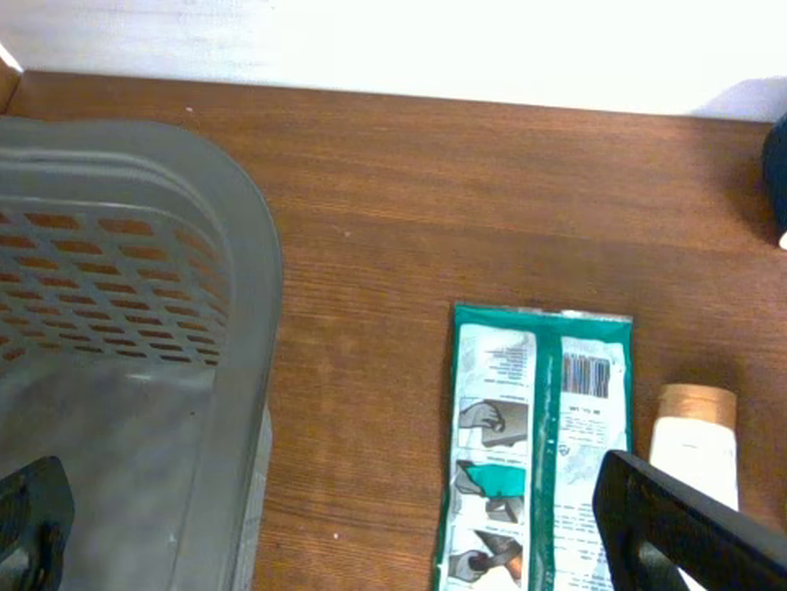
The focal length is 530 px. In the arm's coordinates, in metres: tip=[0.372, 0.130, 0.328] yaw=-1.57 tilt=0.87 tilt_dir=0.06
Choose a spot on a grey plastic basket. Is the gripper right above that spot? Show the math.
Grey plastic basket: pixel (45, 255)
Spot straight below the gripper: (363, 518)
Offset right in the image ≈ -0.155 m
Offset up in the image ≈ 0.117 m
Image right, in the arm's axes = (cos(yaw), sin(yaw)) = (cos(-1.57), sin(-1.57)) = (0.001, -1.000)
Image up, in the arm's axes = (-sin(yaw), cos(yaw)) = (1.000, 0.001)
Move = offset right · image right + offset up · image up = -0.155 · (0.001, -1.000) + 0.117 · (1.000, 0.001) = (0.117, 0.155) m
New position = tip + move = (0.372, 0.130) + (0.117, 0.155) = (0.489, 0.285) m
Distance to move = √(0.117² + 0.155²) = 0.194 m
Lined up (within 0.02 m)? 0.194 ≥ 0.02, so no
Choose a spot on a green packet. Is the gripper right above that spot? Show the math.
Green packet: pixel (540, 361)
Spot straight below the gripper: (363, 518)
Offset right in the image ≈ 0.143 m
Offset up in the image ≈ 0.116 m
Image right, in the arm's axes = (cos(yaw), sin(yaw)) = (cos(-1.57), sin(-1.57)) = (0.001, -1.000)
Image up, in the arm's axes = (-sin(yaw), cos(yaw)) = (1.000, 0.001)
Move = offset right · image right + offset up · image up = 0.143 · (0.001, -1.000) + 0.116 · (1.000, 0.001) = (0.116, -0.143) m
New position = tip + move = (0.372, 0.130) + (0.116, -0.143) = (0.488, -0.013) m
Distance to move = √(0.116² + (-0.143)²) = 0.184 m
Lined up (within 0.02 m)? 0.184 ≥ 0.02, so no
